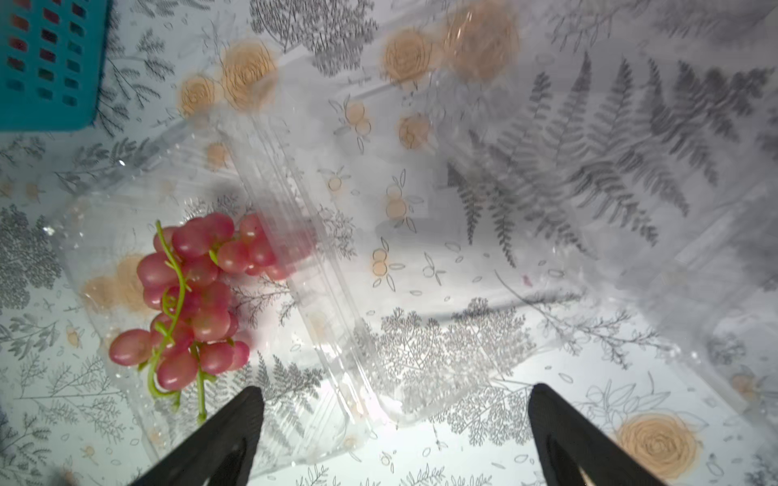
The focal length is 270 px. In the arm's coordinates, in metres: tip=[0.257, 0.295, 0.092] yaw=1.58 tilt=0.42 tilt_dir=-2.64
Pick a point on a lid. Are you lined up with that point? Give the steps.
Lid: pixel (463, 260)
Spot straight below the gripper: (420, 317)
Offset right in the image ≈ 0.025 m
Offset up in the image ≈ 0.036 m
Image right, in the arm's axes = (cos(yaw), sin(yaw)) = (cos(1.58), sin(1.58)) = (-0.009, 1.000)
Image up, in the arm's axes = (-sin(yaw), cos(yaw)) = (-1.000, -0.009)
Move = offset right × image right + offset up × image up = 0.025 × (-0.009, 1.000) + 0.036 × (-1.000, -0.009) = (-0.036, 0.025) m
Goal = tip + move = (0.257, 0.295) + (-0.036, 0.025) = (0.221, 0.320) m
Length of the move = √((-0.036)² + 0.025²) = 0.044 m
Lined up (within 0.02 m)? 0.044 ≥ 0.02, so no
